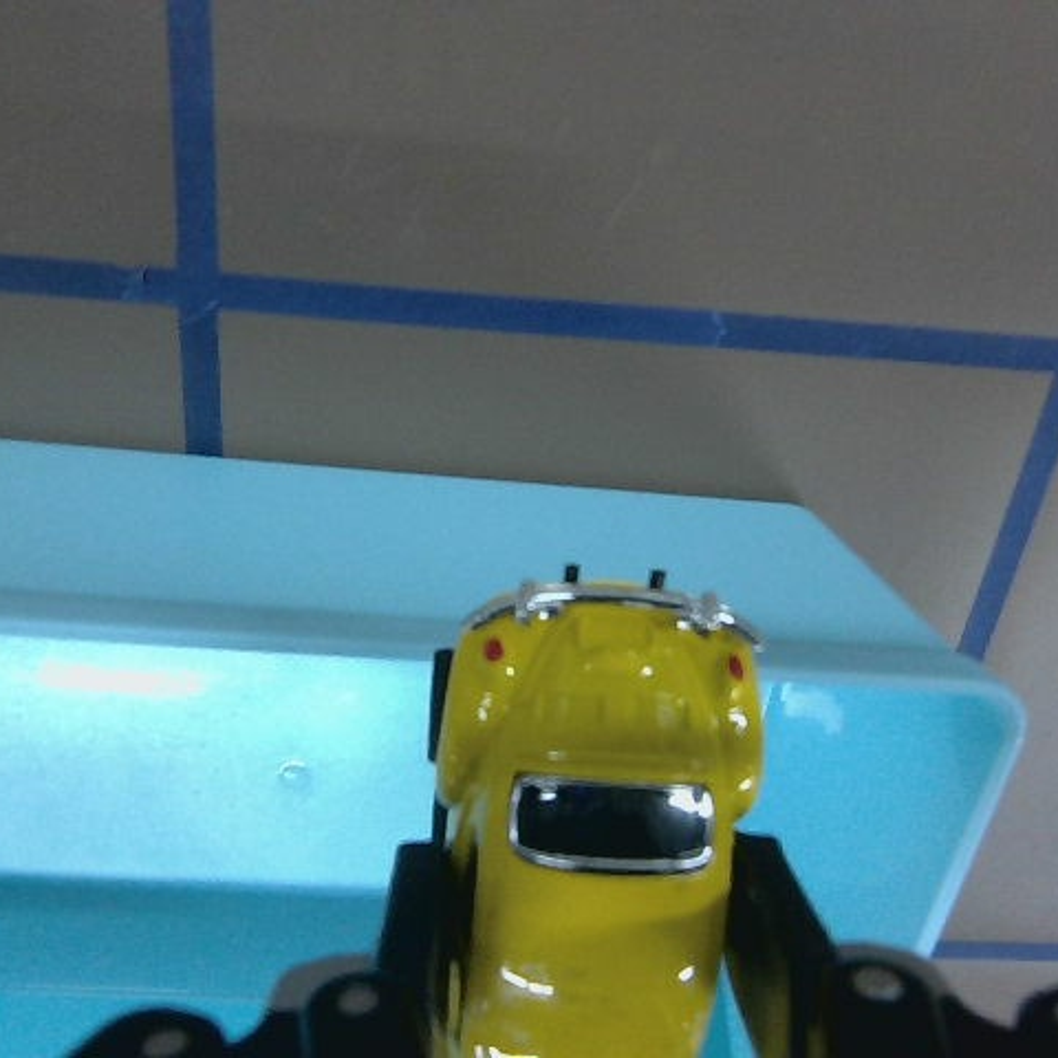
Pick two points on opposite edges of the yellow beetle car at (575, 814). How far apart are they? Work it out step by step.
True size ≈ 4.1 cm
Edges: (448, 814), (741, 814)
Size in pixels = 741 - 448 = 293 px
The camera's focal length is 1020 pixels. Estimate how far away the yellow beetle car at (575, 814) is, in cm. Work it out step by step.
Depth = focal length · true size / size in pixels = 1020 · 4.1 / 293 = 14.3 cm
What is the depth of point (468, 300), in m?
0.269
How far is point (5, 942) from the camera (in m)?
0.340
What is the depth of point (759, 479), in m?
0.298
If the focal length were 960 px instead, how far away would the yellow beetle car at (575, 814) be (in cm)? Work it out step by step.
Depth = focal length · true size / size in pixels = 960 · 4.1 / 293 = 13.4 cm
